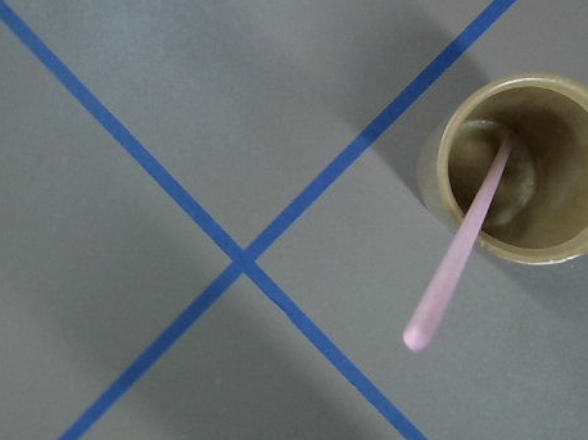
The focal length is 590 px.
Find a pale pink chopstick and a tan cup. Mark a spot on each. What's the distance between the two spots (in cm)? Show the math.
Pale pink chopstick: pixel (424, 323), depth ≈ 17.8 cm
Tan cup: pixel (566, 185), depth ≈ 31.2 cm
Difference in the image plane ≈ 10.8 cm
Depth difference = 31.2 - 17.8 = 13.4 cm
Total distance = sqrt(difference in the image plane^2 + depth difference^2) = sqrt(10.8^2 + 13.4^2) = 17.2 cm
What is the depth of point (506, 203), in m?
0.368
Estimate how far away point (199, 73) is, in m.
0.390
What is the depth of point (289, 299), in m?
0.386
